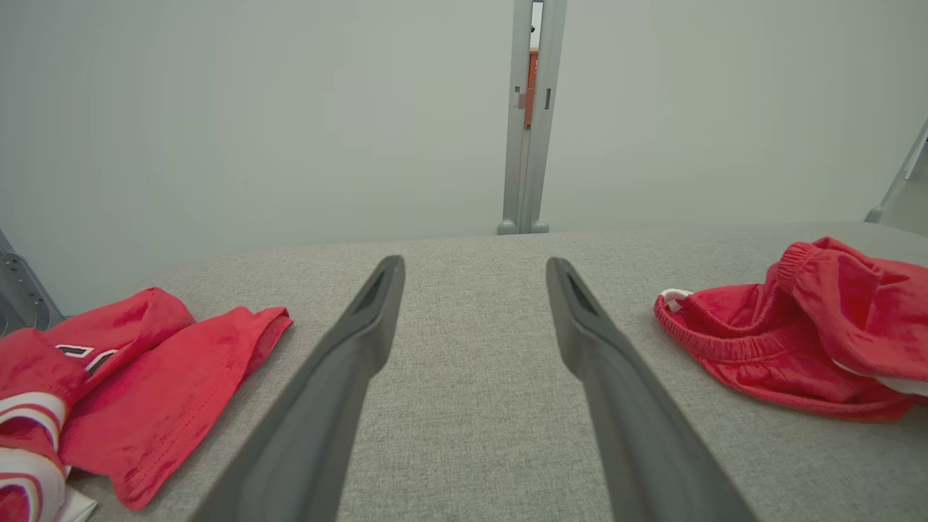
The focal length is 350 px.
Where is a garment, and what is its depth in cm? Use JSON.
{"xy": [768, 346], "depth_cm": 22.8}
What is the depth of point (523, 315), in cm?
28.9
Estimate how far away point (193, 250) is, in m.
0.701
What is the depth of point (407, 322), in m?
0.282
